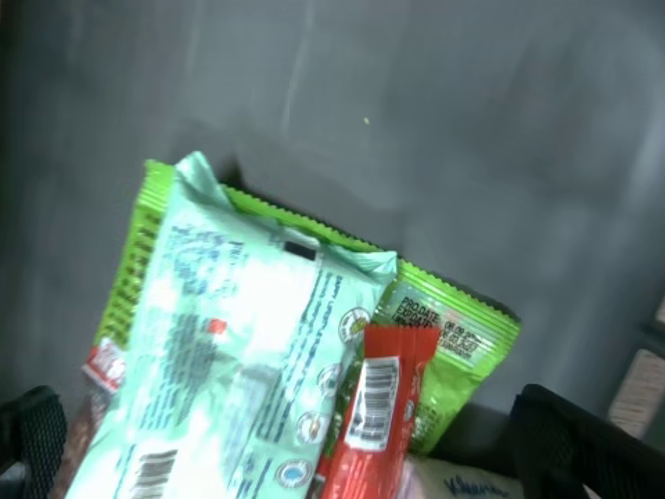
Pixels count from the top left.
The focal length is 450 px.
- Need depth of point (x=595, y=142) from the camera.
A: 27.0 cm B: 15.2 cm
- B
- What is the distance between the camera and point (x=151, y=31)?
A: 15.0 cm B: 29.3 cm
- A
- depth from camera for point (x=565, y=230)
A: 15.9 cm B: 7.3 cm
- A
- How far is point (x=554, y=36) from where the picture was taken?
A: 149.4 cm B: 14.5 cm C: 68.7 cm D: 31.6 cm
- B
